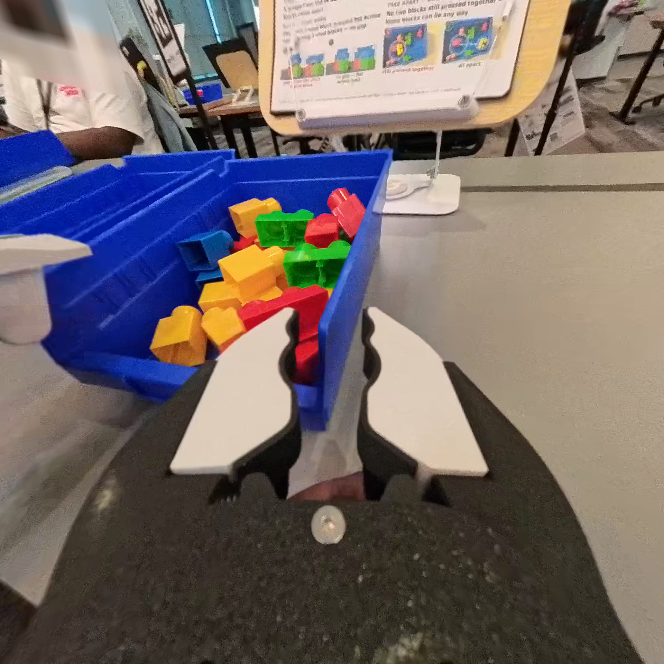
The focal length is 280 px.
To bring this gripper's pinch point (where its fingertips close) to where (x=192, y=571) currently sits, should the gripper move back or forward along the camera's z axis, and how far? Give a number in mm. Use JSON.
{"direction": "back", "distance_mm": 100}

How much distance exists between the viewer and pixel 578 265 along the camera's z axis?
0.289m

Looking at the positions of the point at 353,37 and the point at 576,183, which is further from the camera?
the point at 576,183

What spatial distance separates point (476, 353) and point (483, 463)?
0.602 feet

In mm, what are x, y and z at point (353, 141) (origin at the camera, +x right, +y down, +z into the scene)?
(180, -1583, 2316)

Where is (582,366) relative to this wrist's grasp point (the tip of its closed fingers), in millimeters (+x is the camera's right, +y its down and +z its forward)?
(187, 35, 64)

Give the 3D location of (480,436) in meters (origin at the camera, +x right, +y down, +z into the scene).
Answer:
(0.037, 0.026, 0.069)

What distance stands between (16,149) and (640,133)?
4.367 metres

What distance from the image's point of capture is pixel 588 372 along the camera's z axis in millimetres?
203

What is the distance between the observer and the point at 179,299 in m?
0.291

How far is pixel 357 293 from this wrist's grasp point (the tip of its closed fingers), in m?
0.078

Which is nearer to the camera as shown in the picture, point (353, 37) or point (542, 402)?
point (542, 402)

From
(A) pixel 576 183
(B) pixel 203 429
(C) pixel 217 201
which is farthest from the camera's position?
(A) pixel 576 183

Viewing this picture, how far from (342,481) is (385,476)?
11.1cm

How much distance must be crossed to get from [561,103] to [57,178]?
2457 millimetres

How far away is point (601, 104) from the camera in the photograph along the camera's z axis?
3.512m

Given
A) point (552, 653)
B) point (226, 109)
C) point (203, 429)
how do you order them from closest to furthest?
point (552, 653)
point (203, 429)
point (226, 109)

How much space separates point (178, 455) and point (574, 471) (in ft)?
0.677

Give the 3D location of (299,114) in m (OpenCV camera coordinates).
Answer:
(-0.041, -0.275, 0.352)

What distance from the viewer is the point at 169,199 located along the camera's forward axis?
27.9 cm

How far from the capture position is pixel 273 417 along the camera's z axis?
0.240ft

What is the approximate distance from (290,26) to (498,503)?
51.0 centimetres

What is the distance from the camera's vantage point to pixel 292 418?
0.073m

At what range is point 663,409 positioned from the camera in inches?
7.02

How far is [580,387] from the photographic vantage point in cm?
19.6

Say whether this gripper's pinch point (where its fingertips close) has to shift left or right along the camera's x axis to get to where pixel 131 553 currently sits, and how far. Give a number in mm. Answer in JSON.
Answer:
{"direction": "left", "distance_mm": 34}
